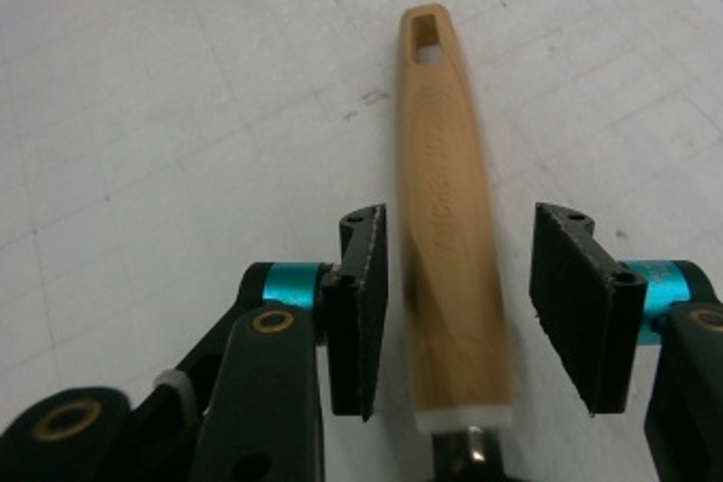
Prompt: How wide is the wooden handle at pixel <446, 171> where the fingers would close on it? A rough figure will do. Use a full sentence.
Response: The breadth of the wooden handle at pixel <446, 171> is about 0.02 m.

Prompt: Give the depth of the wooden handle at pixel <446, 171> relative to the camera. A rough figure will do. Use a full sentence.
Response: The camera sees the wooden handle at pixel <446, 171> at a depth of 0.10 m.

